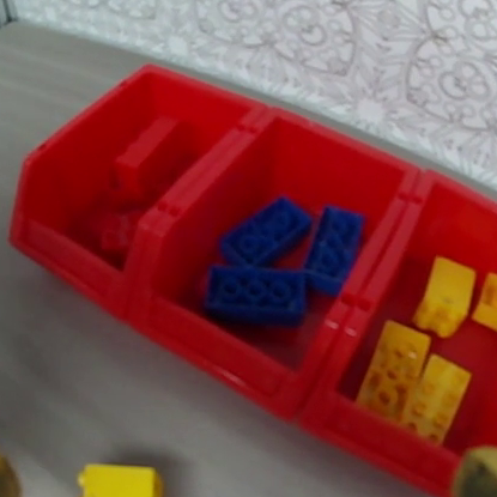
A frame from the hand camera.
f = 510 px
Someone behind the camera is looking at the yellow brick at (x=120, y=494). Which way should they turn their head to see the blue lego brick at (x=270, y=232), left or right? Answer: right
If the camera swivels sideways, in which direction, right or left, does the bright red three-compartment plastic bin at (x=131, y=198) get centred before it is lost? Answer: left
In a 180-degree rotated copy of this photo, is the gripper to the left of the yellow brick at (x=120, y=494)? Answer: yes
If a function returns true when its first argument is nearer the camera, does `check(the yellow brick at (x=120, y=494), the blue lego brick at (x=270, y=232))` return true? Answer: yes
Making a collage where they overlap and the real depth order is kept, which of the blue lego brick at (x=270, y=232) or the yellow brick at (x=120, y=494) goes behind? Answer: the blue lego brick
